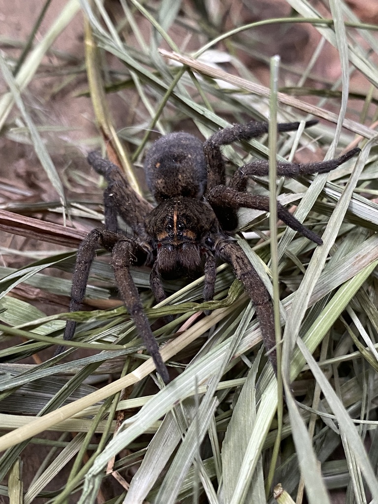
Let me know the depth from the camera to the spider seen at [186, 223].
3.5 inches.
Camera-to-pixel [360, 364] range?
3.3 inches.
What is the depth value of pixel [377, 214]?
3.1 inches.
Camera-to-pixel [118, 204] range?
3.8 inches.
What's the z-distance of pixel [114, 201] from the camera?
3.7 inches.
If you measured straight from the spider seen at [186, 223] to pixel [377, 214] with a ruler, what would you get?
1.3 inches.
